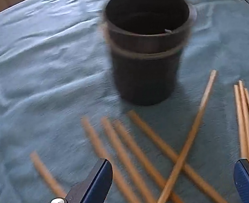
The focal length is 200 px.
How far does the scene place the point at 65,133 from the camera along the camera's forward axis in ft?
0.696

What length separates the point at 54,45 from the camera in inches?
11.57

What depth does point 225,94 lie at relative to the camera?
216mm

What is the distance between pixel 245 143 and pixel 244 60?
5.17 inches

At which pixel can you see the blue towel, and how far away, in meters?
(28, 74), 0.268 meters

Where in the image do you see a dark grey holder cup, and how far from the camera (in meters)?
(146, 61), 0.160 meters

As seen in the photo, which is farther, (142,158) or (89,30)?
(89,30)

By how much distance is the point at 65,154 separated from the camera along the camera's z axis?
0.652 ft

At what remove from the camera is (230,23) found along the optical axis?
0.948ft

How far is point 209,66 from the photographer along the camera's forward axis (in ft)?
0.795

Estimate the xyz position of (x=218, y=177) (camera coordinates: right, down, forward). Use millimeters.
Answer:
(87, 73, 167)

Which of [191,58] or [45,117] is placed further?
[191,58]

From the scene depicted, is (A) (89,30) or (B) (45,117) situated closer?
(B) (45,117)

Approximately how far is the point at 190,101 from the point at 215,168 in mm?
80

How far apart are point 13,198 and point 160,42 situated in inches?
8.36

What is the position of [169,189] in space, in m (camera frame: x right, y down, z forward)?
(0.036, 0.075, 0.158)

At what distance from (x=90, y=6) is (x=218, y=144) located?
0.318 metres

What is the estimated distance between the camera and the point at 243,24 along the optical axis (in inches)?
11.33

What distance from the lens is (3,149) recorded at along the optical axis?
20.9cm
